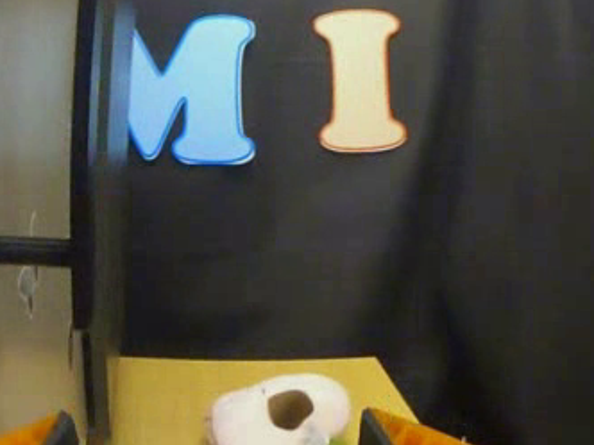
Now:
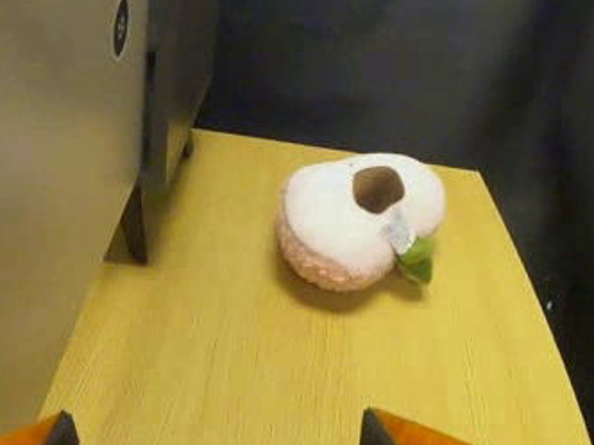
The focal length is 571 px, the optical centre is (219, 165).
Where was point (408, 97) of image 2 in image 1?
[300, 302]
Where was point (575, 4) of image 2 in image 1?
[443, 187]
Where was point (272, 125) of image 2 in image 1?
[184, 346]
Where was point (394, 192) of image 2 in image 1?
[305, 409]
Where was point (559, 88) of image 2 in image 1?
[436, 264]
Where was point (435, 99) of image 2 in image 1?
[324, 300]
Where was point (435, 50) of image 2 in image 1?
[319, 252]
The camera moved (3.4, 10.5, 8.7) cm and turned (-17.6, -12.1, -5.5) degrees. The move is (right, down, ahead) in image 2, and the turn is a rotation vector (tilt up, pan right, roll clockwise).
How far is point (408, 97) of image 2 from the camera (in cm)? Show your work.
Match in image 1: (300, 302)
Lens distortion: too large to triangulate
Estimated depth ~ 85.4 cm
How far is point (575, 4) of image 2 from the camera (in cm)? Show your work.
Match in image 1: (443, 187)
Lens distortion: too large to triangulate
Estimated depth ~ 75.3 cm
